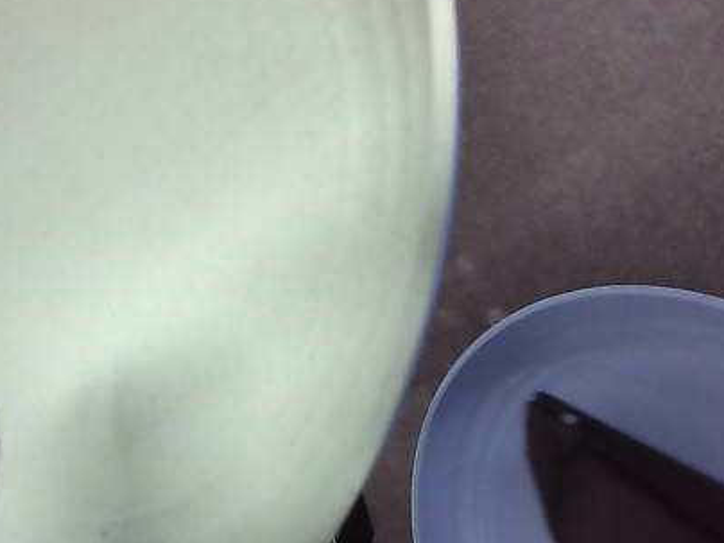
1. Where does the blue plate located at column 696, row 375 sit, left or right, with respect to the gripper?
Right
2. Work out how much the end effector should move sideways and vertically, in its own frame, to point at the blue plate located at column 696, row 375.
Right: 5.7 inches; down: 2.4 inches
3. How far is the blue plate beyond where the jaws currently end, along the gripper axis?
5.1 inches
